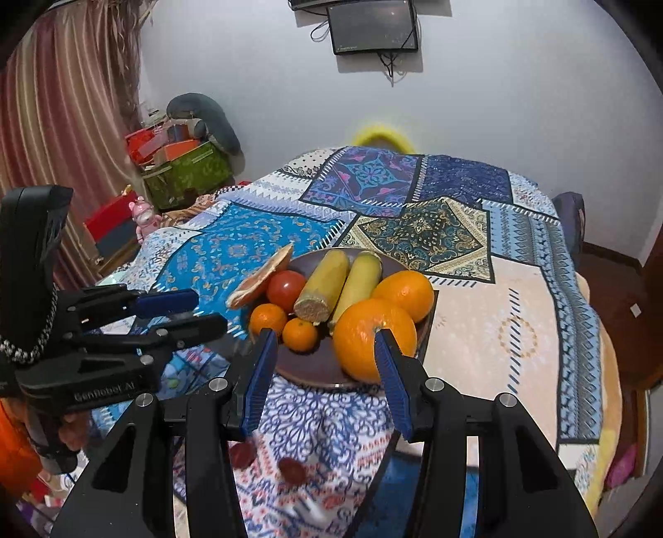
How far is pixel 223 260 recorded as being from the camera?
1.197 feet

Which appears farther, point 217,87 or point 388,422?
point 217,87

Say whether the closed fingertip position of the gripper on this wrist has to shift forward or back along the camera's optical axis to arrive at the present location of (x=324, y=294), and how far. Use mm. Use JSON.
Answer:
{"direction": "forward", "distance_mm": 104}

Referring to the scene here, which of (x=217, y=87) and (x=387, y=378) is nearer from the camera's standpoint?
(x=387, y=378)

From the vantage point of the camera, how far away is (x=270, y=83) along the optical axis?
1104mm

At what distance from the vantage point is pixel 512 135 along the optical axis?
84.8 centimetres

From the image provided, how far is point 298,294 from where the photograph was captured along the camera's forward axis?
0.866 ft

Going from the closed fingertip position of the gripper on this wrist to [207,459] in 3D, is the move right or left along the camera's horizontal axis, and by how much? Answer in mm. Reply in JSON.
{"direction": "left", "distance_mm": 30}

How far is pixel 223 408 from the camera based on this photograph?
0.070 m

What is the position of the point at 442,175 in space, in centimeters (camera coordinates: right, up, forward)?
(25.5, 21.3, 48.1)

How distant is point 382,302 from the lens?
0.636 feet

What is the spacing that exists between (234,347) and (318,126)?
1301mm

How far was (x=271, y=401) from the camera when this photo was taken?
21.4 cm

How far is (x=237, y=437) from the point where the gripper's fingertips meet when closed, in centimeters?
7.1

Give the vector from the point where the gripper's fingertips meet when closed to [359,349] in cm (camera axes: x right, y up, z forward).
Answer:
(2.4, -1.7, 4.6)

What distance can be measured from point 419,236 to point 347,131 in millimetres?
1086

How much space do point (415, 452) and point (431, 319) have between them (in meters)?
0.141

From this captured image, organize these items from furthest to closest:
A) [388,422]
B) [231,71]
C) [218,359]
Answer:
[231,71] > [218,359] > [388,422]

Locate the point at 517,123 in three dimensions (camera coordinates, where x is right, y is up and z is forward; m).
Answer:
(0.919, 0.717, 0.795)

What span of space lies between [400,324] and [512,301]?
0.184m

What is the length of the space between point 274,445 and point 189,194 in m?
1.188

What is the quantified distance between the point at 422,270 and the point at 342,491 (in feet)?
0.893

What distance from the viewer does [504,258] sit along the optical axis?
31.9cm

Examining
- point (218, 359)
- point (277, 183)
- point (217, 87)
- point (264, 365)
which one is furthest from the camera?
point (217, 87)

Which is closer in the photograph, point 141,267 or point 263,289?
point 263,289

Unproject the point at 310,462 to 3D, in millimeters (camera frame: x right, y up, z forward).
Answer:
(-11, -153, 167)

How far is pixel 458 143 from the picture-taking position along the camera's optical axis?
1.012 metres
